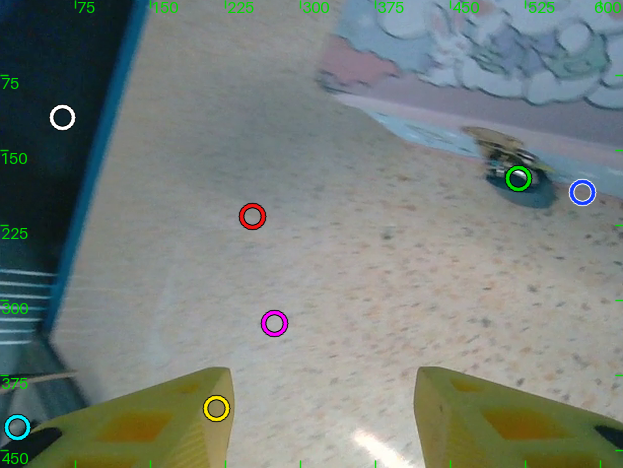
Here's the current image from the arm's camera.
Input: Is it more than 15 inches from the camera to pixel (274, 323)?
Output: no
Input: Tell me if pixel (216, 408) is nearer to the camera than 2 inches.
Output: no
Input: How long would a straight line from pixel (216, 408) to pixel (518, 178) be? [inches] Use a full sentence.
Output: Taking depth into account, pixel (216, 408) and pixel (518, 178) are 5.7 inches apart.
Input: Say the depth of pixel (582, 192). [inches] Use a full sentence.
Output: From where the picture was taken, pixel (582, 192) is about 6.7 inches away.
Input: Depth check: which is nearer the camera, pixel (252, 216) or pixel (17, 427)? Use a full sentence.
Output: Of pixel (17, 427) and pixel (252, 216), the one nearer the lens is pixel (252, 216).
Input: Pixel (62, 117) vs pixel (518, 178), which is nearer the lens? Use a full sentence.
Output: In the depth comparison of pixel (62, 117) and pixel (518, 178), the closer one is pixel (518, 178).
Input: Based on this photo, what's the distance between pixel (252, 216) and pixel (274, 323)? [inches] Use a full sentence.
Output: From pixel (252, 216) to pixel (274, 323) it is 3.4 inches.
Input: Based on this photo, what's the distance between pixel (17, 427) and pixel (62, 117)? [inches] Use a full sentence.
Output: The distance separating pixel (17, 427) and pixel (62, 117) is roughly 18.1 inches.
